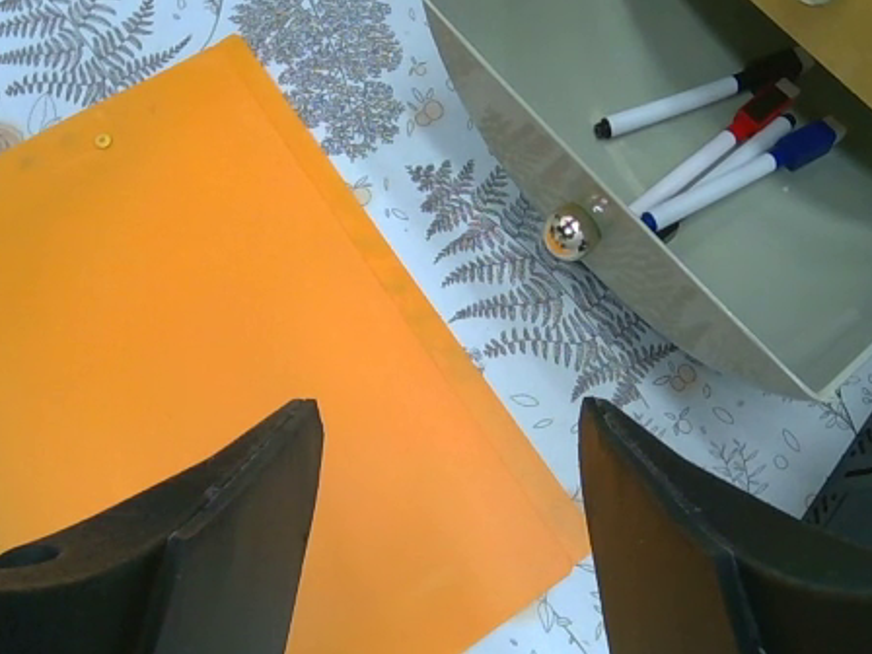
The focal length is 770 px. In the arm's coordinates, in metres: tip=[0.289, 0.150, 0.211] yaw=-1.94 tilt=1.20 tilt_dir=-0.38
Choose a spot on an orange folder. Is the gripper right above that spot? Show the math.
Orange folder: at (162, 271)
Going straight down, the gripper lands at: (448, 506)
Error right in the picture ≈ -0.135 m
Error up in the picture ≈ 0.106 m
Picture right, in the arm's axes = (cos(yaw), sin(yaw)) = (cos(-1.94), sin(-1.94)) = (-0.361, -0.933)
Picture up, in the arm's axes = (-sin(yaw), cos(yaw)) = (0.933, -0.361)
Move = error right × picture right + error up × picture up = -0.135 × (-0.361, -0.933) + 0.106 × (0.933, -0.361) = (0.148, 0.088) m
Goal = tip + move = (0.289, 0.150) + (0.148, 0.088) = (0.437, 0.238) m
Distance to move = √(0.148² + 0.088²) = 0.172 m
Lined up (within 0.02 m)? 0.172 ≥ 0.02, so no
